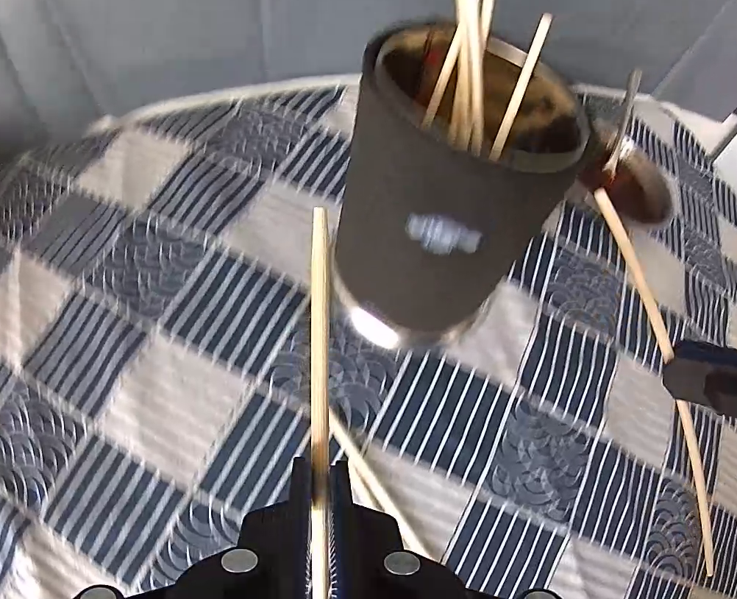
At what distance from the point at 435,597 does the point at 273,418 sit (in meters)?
0.205

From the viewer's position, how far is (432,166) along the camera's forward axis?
0.169 meters

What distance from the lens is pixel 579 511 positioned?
10.19 inches

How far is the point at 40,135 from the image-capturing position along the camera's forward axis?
0.319 meters

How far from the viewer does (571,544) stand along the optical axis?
24.7 centimetres

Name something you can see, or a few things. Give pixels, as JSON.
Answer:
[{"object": "chopstick", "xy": [318, 338]}]

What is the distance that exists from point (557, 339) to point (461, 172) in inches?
7.81

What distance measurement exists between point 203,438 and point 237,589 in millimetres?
193

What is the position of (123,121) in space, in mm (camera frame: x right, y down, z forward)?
(-217, -173, 351)

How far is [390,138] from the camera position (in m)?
0.173

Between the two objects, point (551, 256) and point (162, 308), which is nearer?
point (162, 308)

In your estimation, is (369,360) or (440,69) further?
(369,360)

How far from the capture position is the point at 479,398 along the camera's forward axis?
0.928 ft

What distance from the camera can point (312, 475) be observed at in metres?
0.114

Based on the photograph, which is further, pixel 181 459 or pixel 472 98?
pixel 181 459

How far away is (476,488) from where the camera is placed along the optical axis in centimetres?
25.5

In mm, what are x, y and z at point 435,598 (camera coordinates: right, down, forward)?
(13, 49, 63)

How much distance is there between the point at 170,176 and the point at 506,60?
25.9cm
